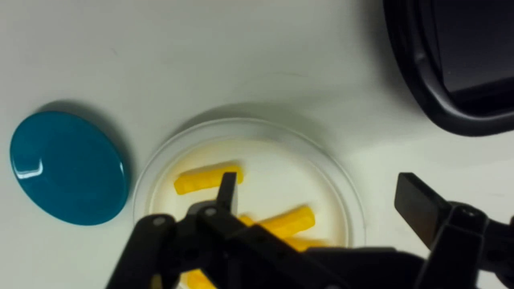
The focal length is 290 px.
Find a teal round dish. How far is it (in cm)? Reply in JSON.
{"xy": [68, 168], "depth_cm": 23.6}
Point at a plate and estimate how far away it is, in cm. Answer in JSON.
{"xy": [277, 168], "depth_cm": 21.8}
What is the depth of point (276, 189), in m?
0.224
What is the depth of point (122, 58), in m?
0.207
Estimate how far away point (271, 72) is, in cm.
19.7
